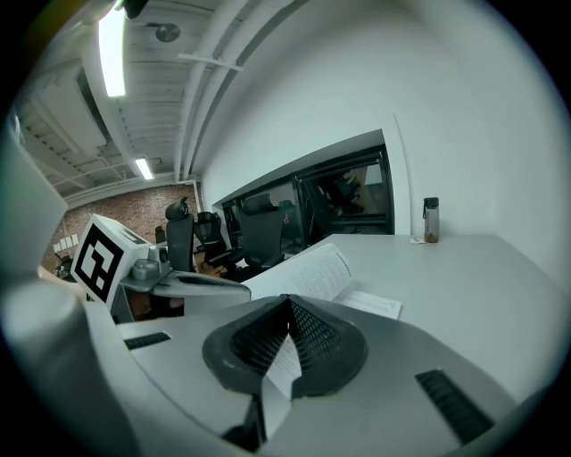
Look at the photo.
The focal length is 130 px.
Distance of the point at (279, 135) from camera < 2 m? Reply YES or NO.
YES
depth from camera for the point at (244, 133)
1.5 m
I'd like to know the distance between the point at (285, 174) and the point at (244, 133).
0.8 m
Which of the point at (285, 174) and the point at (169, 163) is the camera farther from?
the point at (169, 163)
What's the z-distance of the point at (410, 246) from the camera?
0.5 m
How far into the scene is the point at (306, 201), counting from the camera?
1.5 m
